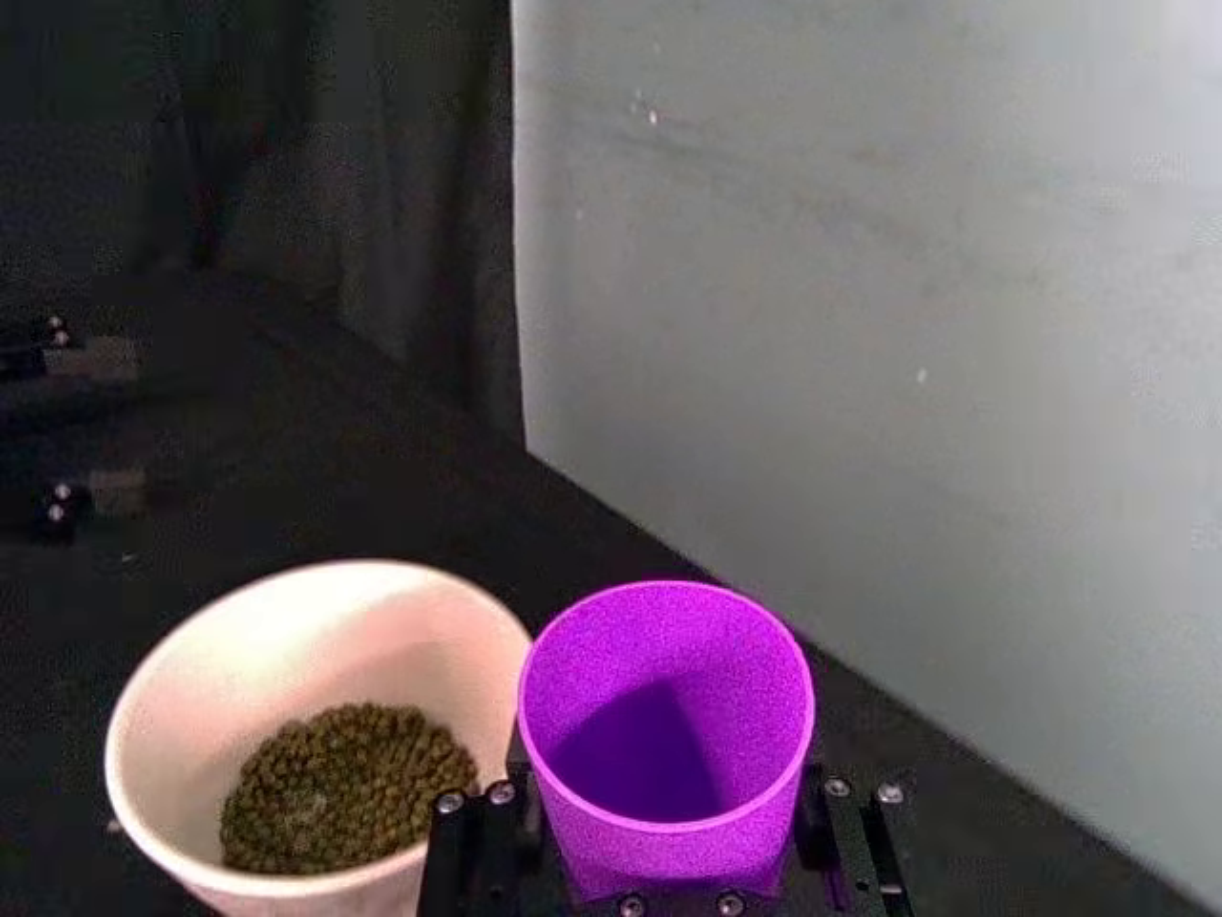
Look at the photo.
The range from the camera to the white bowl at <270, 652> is 28.8 cm.
